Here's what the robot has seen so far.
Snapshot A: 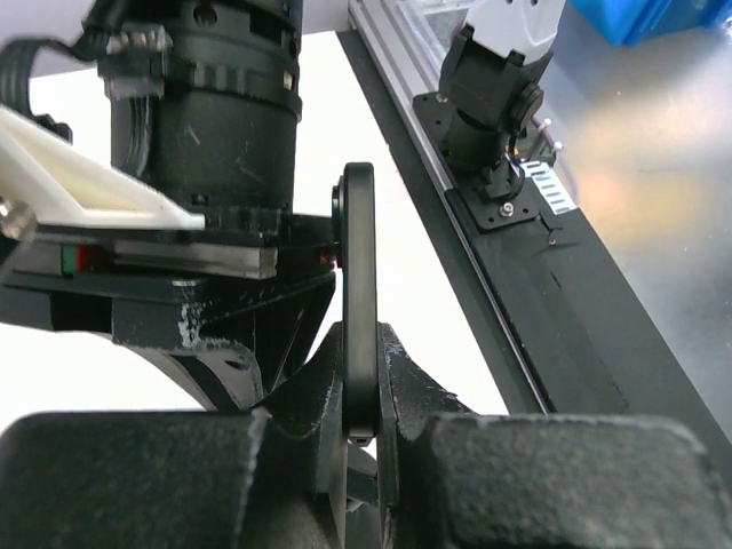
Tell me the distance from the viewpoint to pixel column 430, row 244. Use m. 0.45 metres
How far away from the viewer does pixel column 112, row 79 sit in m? 0.12 metres
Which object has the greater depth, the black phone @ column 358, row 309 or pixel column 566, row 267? pixel column 566, row 267
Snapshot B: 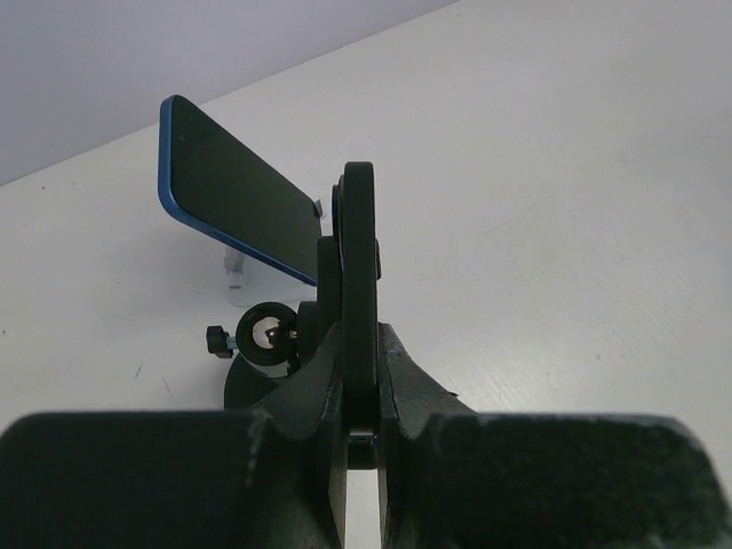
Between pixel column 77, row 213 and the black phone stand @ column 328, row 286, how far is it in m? 0.33 metres
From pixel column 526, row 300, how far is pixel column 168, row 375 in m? 0.30 metres
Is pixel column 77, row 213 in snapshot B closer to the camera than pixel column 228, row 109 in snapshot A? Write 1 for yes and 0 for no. 0
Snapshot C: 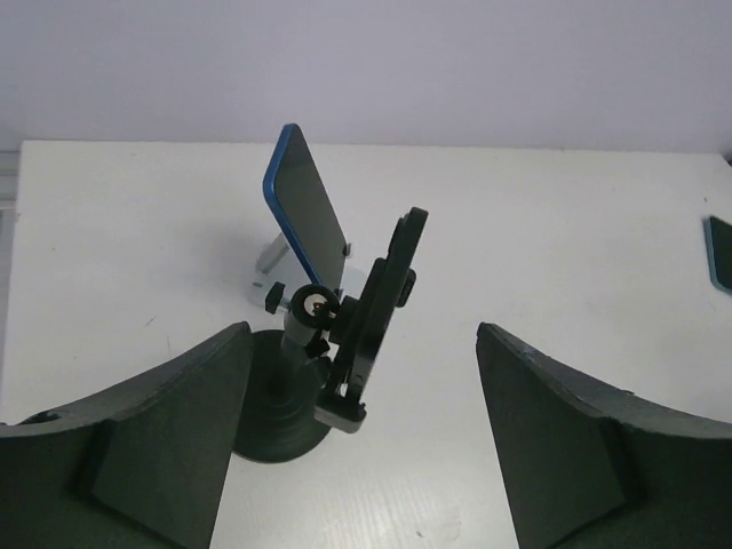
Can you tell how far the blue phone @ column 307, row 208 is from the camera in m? 0.32 metres
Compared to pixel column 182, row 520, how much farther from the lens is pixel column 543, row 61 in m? 0.42 metres
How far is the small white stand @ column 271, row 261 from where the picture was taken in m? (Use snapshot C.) 0.41 metres
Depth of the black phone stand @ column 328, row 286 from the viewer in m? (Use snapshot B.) 0.16 metres
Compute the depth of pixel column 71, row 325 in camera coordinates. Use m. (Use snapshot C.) 0.36 metres
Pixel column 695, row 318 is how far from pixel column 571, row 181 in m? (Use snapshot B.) 0.17 metres
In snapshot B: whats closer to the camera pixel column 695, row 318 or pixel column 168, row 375 pixel column 168, row 375
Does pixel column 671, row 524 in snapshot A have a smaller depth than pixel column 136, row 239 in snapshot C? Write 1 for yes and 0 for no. 1
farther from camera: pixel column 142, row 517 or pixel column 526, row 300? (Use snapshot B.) pixel column 526, row 300
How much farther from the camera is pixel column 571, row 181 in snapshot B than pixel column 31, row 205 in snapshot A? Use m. 0.36 metres
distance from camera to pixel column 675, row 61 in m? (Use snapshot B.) 0.51 metres
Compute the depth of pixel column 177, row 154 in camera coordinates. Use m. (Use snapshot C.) 0.47 metres
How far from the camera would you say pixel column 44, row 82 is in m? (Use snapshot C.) 0.39 metres
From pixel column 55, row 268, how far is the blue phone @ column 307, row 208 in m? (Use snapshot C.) 0.23 metres
